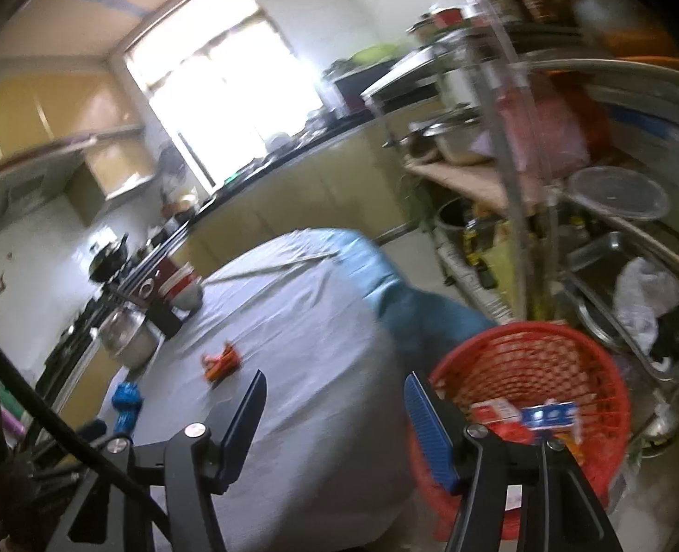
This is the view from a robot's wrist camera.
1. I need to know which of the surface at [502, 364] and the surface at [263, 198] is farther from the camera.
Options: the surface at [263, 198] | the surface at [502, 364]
the surface at [263, 198]
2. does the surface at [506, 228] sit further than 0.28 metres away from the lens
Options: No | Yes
Yes
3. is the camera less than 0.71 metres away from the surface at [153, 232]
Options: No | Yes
No
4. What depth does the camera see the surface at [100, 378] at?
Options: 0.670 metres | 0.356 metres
0.670 metres
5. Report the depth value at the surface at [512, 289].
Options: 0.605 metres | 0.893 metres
0.605 metres
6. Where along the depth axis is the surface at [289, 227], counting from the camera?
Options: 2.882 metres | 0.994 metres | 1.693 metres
1.693 metres
